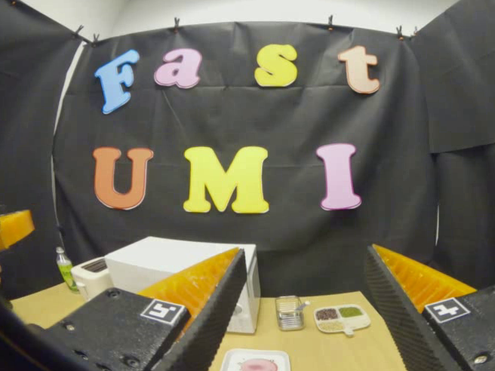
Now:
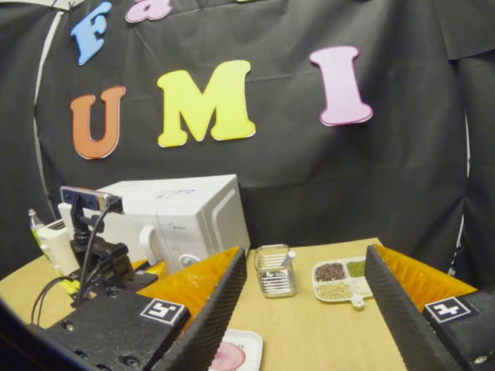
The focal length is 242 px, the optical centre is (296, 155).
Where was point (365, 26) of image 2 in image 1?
[364, 122]
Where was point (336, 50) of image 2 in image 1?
[338, 146]
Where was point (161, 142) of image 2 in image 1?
[186, 207]
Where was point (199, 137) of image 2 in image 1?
[221, 208]
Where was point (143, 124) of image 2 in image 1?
[170, 189]
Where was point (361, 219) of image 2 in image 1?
[348, 278]
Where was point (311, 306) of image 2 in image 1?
[315, 335]
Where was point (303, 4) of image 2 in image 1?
[315, 97]
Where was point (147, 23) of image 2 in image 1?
[175, 90]
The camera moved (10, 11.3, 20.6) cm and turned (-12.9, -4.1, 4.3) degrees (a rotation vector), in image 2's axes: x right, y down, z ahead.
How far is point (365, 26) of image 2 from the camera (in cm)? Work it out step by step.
In image 1: (364, 122)
Lens distortion: too large to triangulate
Depth by eye ≈ 70.3 cm
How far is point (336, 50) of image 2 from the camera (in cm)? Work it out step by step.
In image 1: (338, 146)
Lens distortion: too large to triangulate
Depth by eye ≈ 72.1 cm
